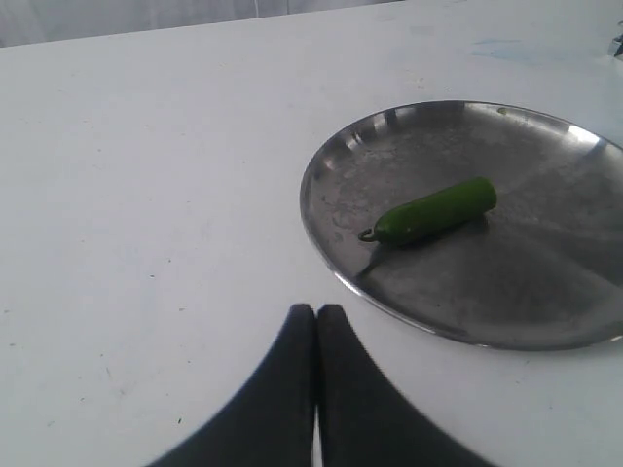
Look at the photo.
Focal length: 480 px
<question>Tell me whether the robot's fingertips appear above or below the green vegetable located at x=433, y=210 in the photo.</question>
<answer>below</answer>
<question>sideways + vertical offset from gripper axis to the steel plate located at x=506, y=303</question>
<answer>11.0 centimetres right / 7.3 centimetres down</answer>
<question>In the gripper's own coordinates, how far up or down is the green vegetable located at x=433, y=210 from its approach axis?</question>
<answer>3.5 centimetres down</answer>
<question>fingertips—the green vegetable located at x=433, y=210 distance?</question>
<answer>20.5 centimetres</answer>
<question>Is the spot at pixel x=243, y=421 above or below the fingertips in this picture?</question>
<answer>below</answer>
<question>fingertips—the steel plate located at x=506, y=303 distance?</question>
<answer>19.1 centimetres</answer>
